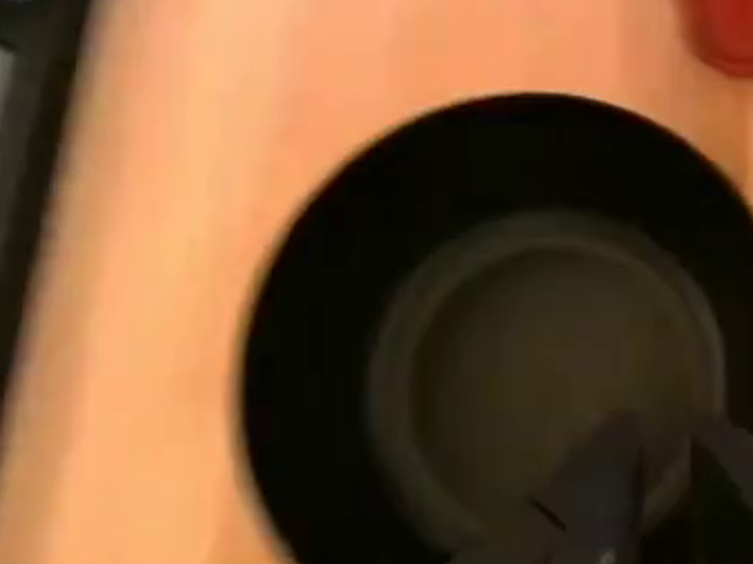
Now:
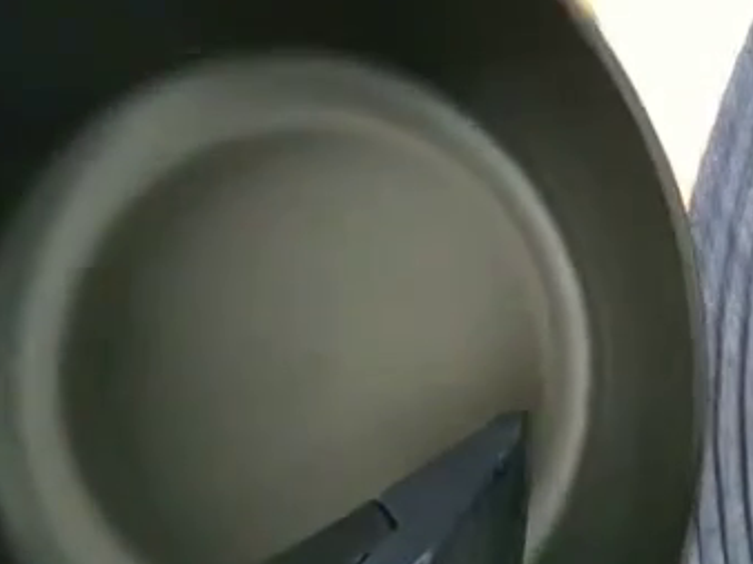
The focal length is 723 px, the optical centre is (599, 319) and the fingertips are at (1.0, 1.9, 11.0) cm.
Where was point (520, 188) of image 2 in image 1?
[694, 292]
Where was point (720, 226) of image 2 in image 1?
out of view
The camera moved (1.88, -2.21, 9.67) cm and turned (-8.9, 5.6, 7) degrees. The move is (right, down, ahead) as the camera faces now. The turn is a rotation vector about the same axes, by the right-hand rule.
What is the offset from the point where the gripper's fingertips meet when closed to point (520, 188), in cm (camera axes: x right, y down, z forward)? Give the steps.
In image 1: (694, 292)
Lens distortion: small
Corrected for the turn = (694, 292) rotated by (8.9, -5.6, -7) degrees = (613, 172)
Disparity in x = 613 - 520 = 93 px
Pixels from centre = 613 - 599 = 14 px
Depth = (focal length * move right - pixels from centre * move ahead) / disparity = (723 * 1.88 - 14 * 9.67) / 93 = (1359.24 - 135.38) / 93 = 1223.86 / 93 = 13.2 cm
Right of the camera = (x - centre x) * depth / focal length = (520 - 599) * 13.2 / 723 = -1.4 cm
Down from the camera = (y - centre y) * depth / focal length = (188 - 319) * 13.2 / 723 = -2.4 cm
From the fingertips = (right, down, depth) - fingertips = (-1.4, -2.4, 13.2) - (1.0, 1.9, 11.0) = (-2.4, -4.3, 2.2) cm
Between the fingers? no
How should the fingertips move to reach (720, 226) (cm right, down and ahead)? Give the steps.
In image 1: out of view, so can't triangulate
Depth by eye ~ 13.6 cm
Right of the camera = (x - centre x) * depth / focal length = (720 - 599) * 13.6 / 723 = 2.3 cm
Down from the camera = (y - centre y) * depth / focal length = (226 - 319) * 13.6 / 723 = -1.7 cm
From the fingertips = (right, down, depth) - fingertips = (2.3, -1.7, 13.6) - (1.0, 1.9, 11.0) = (1.3, -3.6, 2.6) cm
Between the fingers? no
